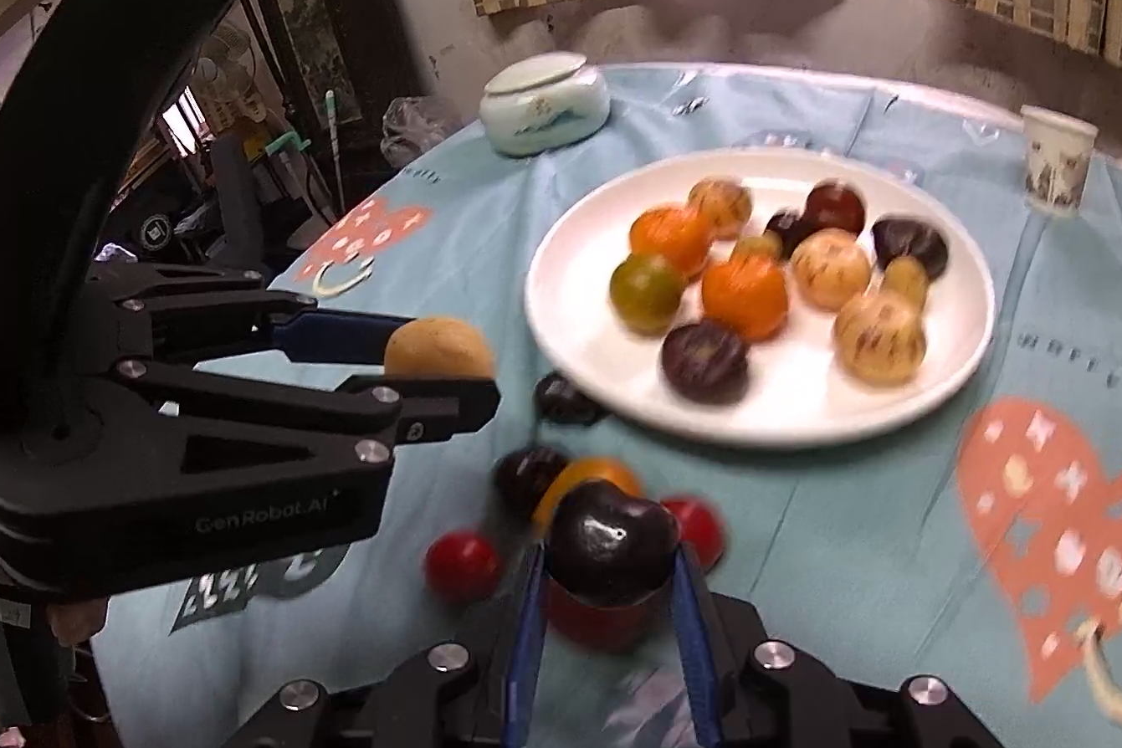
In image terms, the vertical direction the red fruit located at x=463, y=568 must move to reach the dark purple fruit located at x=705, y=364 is up.
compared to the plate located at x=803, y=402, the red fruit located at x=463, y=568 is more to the left in this shot.
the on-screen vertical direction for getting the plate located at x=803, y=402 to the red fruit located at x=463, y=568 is down
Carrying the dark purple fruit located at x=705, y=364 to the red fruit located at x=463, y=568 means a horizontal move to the left in the frame.
